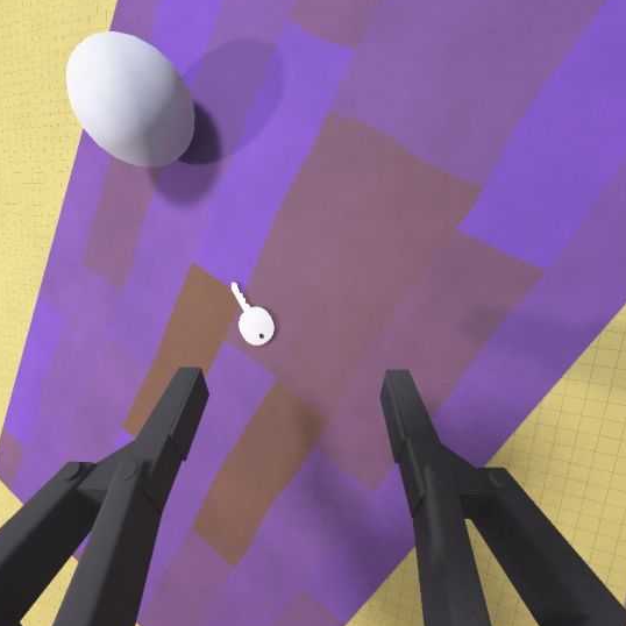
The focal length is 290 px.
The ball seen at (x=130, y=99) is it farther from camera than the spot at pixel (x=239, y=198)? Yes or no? no
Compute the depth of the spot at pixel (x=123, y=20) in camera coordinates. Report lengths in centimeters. 21.2 cm.
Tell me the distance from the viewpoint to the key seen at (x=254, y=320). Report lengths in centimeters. 20.4 cm or so.
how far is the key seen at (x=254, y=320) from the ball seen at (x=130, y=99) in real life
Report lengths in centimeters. Close to 14.1 cm.
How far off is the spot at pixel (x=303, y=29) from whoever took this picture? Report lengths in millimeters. Roughly 175 mm.
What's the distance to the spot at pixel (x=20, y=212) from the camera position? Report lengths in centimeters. Close to 26.9 cm.
